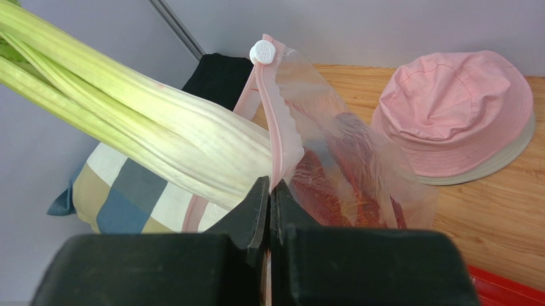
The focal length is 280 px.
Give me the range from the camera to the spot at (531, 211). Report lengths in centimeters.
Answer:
It's 41.3 cm away.
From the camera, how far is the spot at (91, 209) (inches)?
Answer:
25.4 in, roughly.
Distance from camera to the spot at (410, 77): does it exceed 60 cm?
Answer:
No
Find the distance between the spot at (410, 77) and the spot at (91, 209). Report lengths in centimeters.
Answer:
Around 73.6 cm.
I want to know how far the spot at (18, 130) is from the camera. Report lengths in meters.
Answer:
The spot at (18, 130) sits about 0.653 m away.
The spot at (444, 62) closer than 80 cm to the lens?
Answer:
Yes
